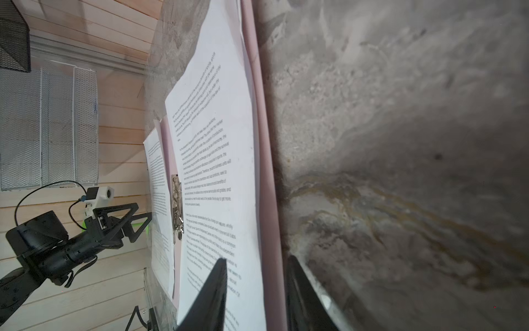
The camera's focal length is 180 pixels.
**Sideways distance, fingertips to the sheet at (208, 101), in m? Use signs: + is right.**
-0.037

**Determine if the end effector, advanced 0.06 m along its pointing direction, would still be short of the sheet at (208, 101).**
yes

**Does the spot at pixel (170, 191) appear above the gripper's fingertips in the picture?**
yes

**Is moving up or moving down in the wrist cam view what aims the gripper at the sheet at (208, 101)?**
up

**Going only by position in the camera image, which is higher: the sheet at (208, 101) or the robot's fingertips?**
the sheet at (208, 101)

